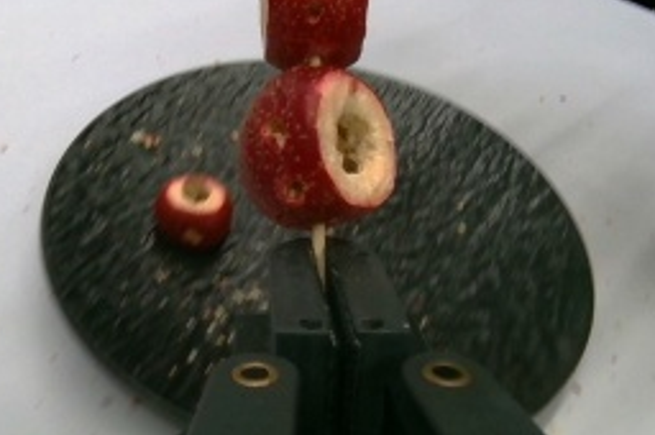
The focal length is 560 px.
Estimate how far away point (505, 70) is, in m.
0.351
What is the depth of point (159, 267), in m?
0.202
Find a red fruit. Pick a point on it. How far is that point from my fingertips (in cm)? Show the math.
Where the fingertips would meet: at (308, 290), depth ≈ 11.4 cm
Red fruit: at (318, 149), depth ≈ 7.7 cm
Forward = object depth - fingertip depth = 7.7 - 11.4 = -3.7 cm
Right of the fingertips ≈ -0.2 cm
Down from the fingertips ≈ -2.2 cm
Distance = √(forward² + right² + down²) = √((-3.7)² + (-0.2)² + (-2.2)²) = 4.3 cm
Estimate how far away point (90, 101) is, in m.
0.285
